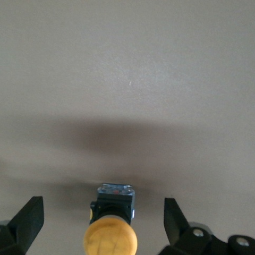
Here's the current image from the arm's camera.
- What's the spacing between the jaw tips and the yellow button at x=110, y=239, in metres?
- Estimated at 0.028 metres.
